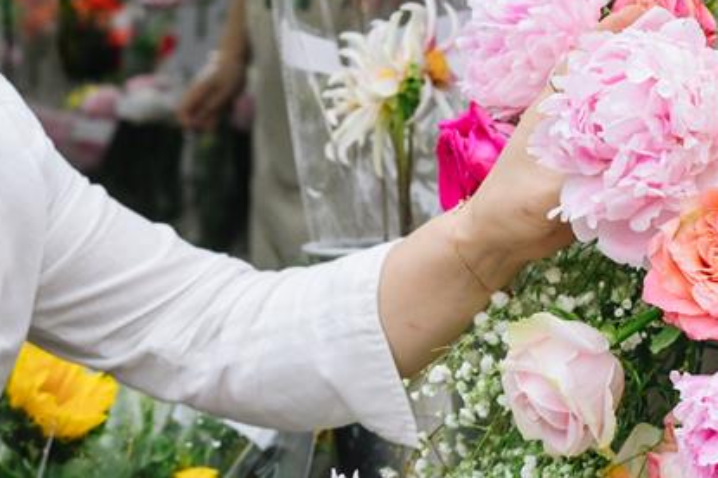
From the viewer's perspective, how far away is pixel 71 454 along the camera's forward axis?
170cm

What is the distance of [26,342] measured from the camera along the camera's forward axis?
167 cm

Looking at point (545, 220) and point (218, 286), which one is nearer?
point (545, 220)

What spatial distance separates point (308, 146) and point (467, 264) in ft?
1.87

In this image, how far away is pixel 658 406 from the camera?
1150 mm

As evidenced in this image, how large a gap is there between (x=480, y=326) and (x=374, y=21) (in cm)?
60

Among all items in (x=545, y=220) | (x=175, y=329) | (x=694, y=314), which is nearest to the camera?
(x=694, y=314)

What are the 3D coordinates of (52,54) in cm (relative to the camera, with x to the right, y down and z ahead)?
(-58, -35, 320)

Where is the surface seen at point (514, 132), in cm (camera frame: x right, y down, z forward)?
(11, -7, 117)

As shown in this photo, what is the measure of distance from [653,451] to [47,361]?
0.79 meters

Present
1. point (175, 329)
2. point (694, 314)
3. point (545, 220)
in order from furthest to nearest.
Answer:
point (175, 329), point (545, 220), point (694, 314)

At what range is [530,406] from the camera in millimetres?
1066

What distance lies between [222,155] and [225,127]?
0.27 ft

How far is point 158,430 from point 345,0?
0.51 metres

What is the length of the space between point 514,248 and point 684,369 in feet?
0.50

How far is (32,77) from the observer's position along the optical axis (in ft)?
10.6

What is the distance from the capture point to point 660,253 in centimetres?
99

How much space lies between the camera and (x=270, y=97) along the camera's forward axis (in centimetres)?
274

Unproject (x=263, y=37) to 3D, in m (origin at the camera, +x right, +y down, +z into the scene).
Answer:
(-0.15, -0.33, 2.74)

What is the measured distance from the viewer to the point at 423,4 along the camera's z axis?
180cm

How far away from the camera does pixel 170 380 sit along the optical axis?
5.01 feet

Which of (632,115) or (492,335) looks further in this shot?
(492,335)

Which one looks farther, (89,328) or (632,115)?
(89,328)
